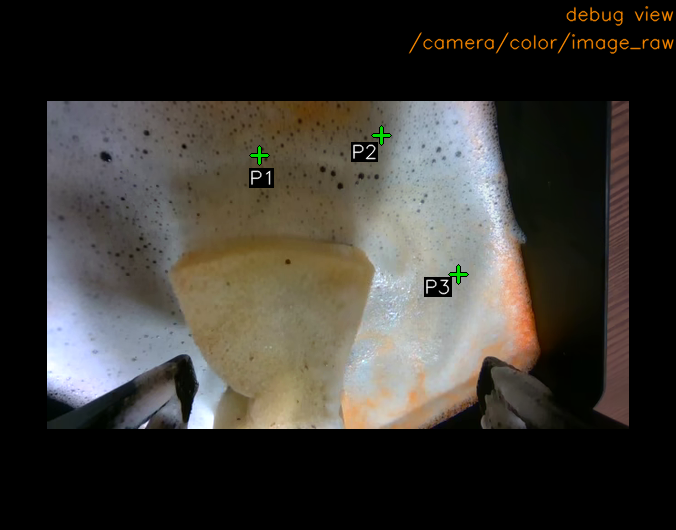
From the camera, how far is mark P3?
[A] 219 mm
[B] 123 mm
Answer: [B] 123 mm
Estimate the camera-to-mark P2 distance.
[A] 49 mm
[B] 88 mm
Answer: [B] 88 mm
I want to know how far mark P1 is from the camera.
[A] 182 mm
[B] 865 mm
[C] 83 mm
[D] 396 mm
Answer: [C] 83 mm
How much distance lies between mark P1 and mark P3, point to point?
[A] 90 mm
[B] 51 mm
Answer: [A] 90 mm
